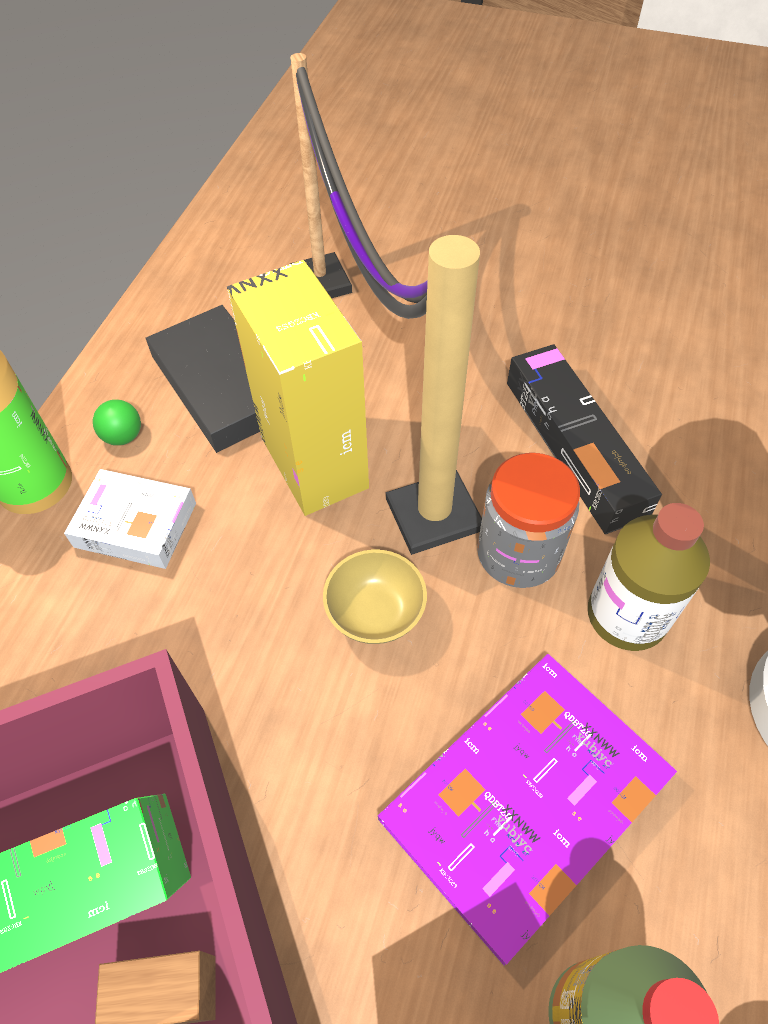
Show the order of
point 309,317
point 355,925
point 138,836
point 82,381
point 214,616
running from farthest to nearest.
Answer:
point 82,381, point 214,616, point 309,317, point 355,925, point 138,836

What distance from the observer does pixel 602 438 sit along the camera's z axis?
2.286 ft

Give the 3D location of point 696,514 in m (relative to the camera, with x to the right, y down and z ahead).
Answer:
(0.211, 0.002, 0.531)

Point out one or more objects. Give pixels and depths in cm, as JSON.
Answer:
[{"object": "bowl", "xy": [374, 596], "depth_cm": 65.4}]

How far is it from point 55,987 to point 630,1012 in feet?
1.182

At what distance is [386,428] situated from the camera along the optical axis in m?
0.755

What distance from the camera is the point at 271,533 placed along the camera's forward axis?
2.274ft

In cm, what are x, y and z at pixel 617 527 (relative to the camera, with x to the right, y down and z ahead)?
(20.3, 1.3, 68.5)

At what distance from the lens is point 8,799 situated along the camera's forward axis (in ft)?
1.871

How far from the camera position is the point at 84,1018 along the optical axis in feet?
1.631

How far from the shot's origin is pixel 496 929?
0.512 metres

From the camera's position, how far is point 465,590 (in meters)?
0.660

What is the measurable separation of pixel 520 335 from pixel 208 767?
1.747ft

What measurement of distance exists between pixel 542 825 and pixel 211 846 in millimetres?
233

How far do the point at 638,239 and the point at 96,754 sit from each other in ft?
2.528

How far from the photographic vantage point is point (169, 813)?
543 millimetres

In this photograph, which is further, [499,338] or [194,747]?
[499,338]
